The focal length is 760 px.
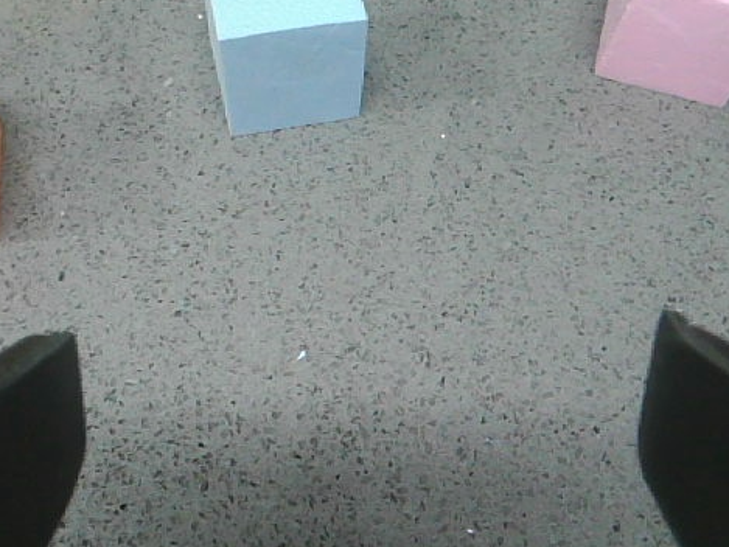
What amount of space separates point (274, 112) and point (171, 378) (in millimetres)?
121

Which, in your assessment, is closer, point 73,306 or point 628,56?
point 73,306

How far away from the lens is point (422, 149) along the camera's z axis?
338mm

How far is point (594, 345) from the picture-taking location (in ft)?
0.99

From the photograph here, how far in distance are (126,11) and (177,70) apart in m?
0.05

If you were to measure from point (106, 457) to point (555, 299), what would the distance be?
6.99 inches

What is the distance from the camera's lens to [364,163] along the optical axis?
33.3 cm

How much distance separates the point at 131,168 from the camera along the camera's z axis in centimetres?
32.3

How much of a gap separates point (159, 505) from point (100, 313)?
0.248 ft

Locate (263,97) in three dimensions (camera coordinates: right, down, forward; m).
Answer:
(-0.043, -0.074, 0.316)

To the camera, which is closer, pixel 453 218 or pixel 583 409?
pixel 583 409

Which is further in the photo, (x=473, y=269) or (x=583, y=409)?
(x=473, y=269)

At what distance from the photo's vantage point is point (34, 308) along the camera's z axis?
0.29 meters

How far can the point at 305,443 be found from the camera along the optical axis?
0.904 feet

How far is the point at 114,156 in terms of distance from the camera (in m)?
0.33

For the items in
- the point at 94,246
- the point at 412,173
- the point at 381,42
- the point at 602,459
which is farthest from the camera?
the point at 381,42

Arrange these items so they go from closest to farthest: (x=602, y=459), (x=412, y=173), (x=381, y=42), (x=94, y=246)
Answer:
(x=602, y=459) → (x=94, y=246) → (x=412, y=173) → (x=381, y=42)

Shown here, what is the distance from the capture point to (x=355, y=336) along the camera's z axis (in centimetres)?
29.5

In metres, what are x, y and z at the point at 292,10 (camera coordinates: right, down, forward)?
(-0.028, -0.103, 0.290)

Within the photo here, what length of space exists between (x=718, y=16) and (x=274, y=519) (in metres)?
0.27

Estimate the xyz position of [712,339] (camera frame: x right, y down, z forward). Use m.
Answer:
(0.041, 0.008, 0.091)

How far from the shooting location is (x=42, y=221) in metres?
0.31

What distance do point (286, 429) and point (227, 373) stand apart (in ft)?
0.10
